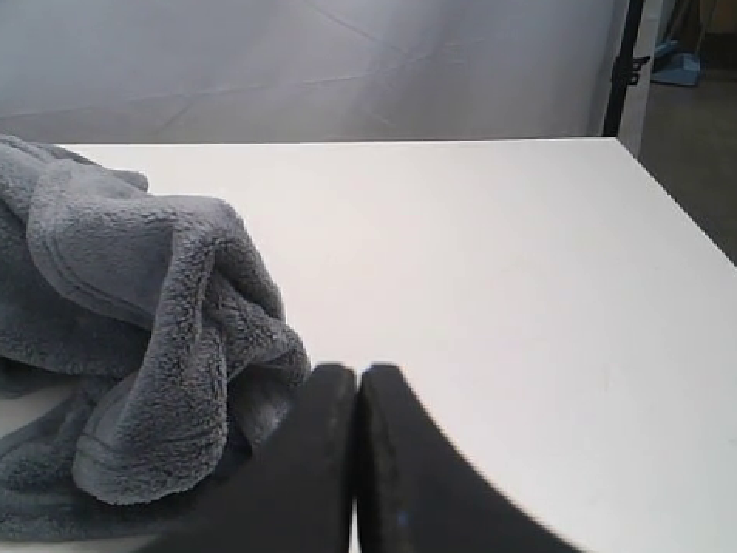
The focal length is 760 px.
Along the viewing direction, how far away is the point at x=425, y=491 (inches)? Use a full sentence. The point at x=425, y=491 appears at a camera distance of 3.1 in.
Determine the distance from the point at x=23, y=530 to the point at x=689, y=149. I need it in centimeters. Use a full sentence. A straight line from the point at x=23, y=530 to the point at x=689, y=149 would be 221.6 cm long.
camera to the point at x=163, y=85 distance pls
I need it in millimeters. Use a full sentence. The z-distance from the camera to the point at x=163, y=85 is 986 mm.
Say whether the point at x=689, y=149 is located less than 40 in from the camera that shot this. No.
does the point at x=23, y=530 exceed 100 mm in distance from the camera Yes.
